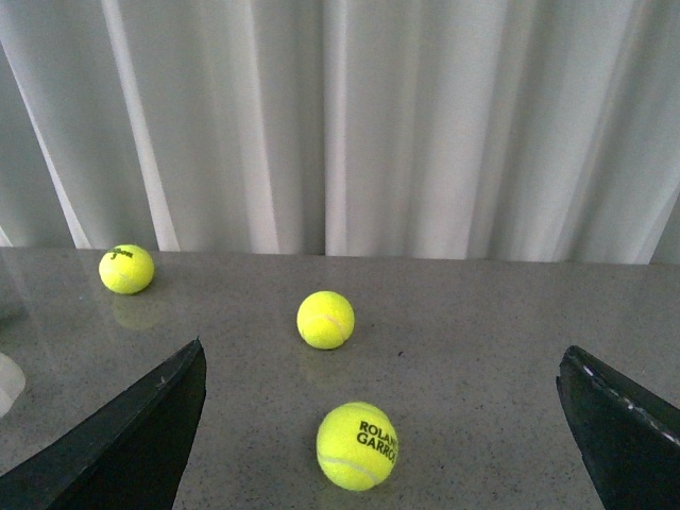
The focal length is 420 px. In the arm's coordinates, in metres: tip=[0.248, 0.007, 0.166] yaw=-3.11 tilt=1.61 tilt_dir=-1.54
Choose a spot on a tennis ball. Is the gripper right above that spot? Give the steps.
Tennis ball: at (357, 445)
Going straight down, the gripper lands: below the picture
Gap right in the picture ~ -0.002 m
Gap up in the picture ~ 0.142 m
Picture right, in the arm's axes = (cos(yaw), sin(yaw)) = (cos(-3.11), sin(-3.11)) = (-1.000, -0.032)
Picture up, in the arm's axes = (-sin(yaw), cos(yaw)) = (0.032, -1.000)
Move = gap right * picture right + gap up * picture up = -0.002 * (-1.000, -0.032) + 0.142 * (0.032, -1.000) = (0.007, -0.142) m
Target = tip + move = (0.248, 0.007) + (0.007, -0.142) = (0.255, -0.135) m
Length of the move = sqrt(0.007**2 + (-0.142)**2) = 0.142 m
Lined up (within 0.02 m)? 0.142 >= 0.02, so no
